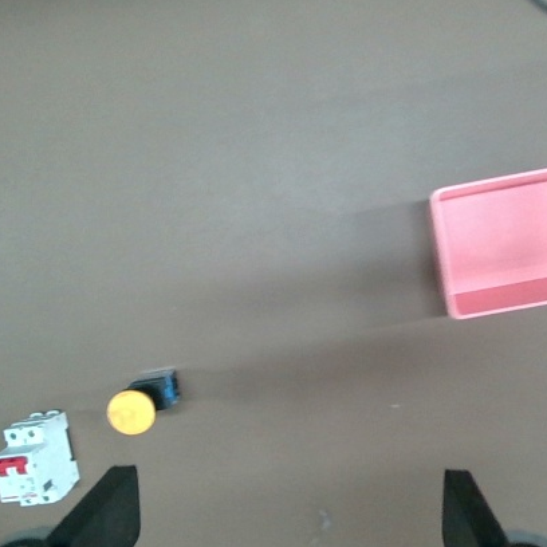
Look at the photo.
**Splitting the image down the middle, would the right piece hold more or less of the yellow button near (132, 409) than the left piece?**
less

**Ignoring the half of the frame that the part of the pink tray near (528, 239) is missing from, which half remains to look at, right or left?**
right

